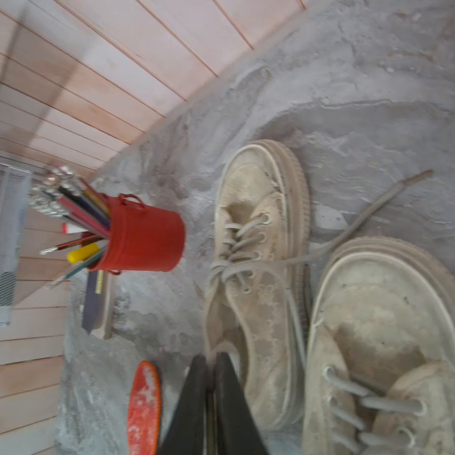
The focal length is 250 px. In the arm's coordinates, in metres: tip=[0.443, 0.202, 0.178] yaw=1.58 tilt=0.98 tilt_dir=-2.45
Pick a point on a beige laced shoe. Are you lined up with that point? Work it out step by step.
Beige laced shoe: pixel (387, 307)
Going straight down, the gripper lands at: (330, 332)
Gap right in the image ~ 0.035 m
Gap up in the image ~ 0.018 m
Image right, in the arm's axes = (cos(yaw), sin(yaw)) = (cos(1.58), sin(1.58)) = (-0.009, 1.000)
Image up, in the arm's axes = (-sin(yaw), cos(yaw)) = (-1.000, -0.009)
Move = gap right * image right + gap up * image up = 0.035 * (-0.009, 1.000) + 0.018 * (-1.000, -0.009) = (-0.018, 0.035) m
New position = tip + move = (0.443, 0.202) + (-0.018, 0.035) = (0.425, 0.237) m
Length of the move = sqrt((-0.018)**2 + 0.035**2) = 0.039 m
Lined up (within 0.02 m)? 0.039 >= 0.02, so no
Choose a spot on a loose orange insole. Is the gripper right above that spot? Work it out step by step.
Loose orange insole: pixel (144, 405)
Going straight down, the gripper lands at: (330, 332)
Gap right in the image ~ -0.300 m
Gap up in the image ~ -0.131 m
Image right, in the arm's axes = (cos(yaw), sin(yaw)) = (cos(1.58), sin(1.58)) = (-0.009, 1.000)
Image up, in the arm's axes = (-sin(yaw), cos(yaw)) = (-1.000, -0.009)
Move = gap right * image right + gap up * image up = -0.300 * (-0.009, 1.000) + (-0.131) * (-1.000, -0.009) = (0.134, -0.299) m
New position = tip + move = (0.443, 0.202) + (0.134, -0.299) = (0.577, -0.097) m
Length of the move = sqrt(0.134**2 + (-0.299)**2) = 0.328 m
Lined up (within 0.02 m)? 0.328 >= 0.02, so no
